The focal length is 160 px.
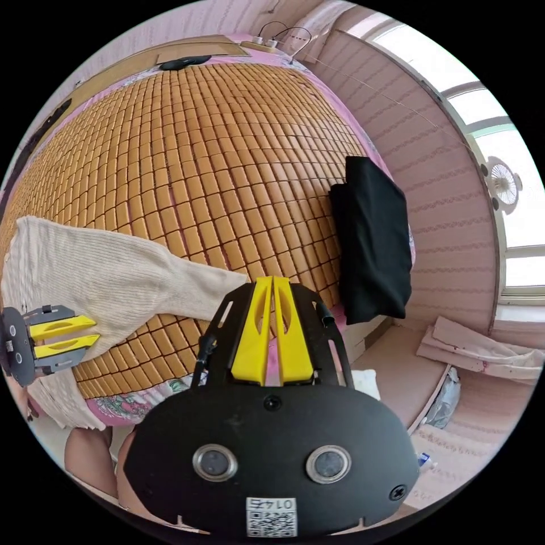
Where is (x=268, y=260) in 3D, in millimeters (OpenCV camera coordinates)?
(-10, -26, 244)

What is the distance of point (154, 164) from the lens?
17.2cm

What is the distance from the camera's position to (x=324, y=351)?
65 mm

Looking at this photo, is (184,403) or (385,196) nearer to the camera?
(184,403)

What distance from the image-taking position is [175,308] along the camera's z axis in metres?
0.18

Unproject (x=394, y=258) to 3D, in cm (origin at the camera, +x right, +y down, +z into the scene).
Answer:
(27.2, -4.3, 29.6)

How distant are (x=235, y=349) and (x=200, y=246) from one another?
0.18 m

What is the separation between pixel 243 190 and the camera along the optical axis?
227mm

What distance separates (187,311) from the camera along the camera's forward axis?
0.19 meters

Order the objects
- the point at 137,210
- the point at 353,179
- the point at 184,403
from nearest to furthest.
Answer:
the point at 184,403 < the point at 137,210 < the point at 353,179

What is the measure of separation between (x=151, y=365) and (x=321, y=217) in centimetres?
38.2

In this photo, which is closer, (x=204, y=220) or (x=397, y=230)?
(x=204, y=220)

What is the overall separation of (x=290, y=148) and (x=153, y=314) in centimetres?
37.3

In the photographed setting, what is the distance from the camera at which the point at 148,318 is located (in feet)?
0.57

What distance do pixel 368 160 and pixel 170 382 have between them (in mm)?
514

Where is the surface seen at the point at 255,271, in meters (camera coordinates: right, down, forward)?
(-0.029, -0.009, 0.238)

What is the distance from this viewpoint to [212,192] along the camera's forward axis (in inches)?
8.28

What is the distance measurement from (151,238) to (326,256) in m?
0.29

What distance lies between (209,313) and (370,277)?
0.868 feet

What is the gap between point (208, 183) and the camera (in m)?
0.20

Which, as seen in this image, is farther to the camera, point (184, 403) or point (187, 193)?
point (187, 193)

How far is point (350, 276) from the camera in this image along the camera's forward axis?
0.26 metres

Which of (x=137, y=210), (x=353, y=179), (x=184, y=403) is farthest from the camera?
(x=353, y=179)
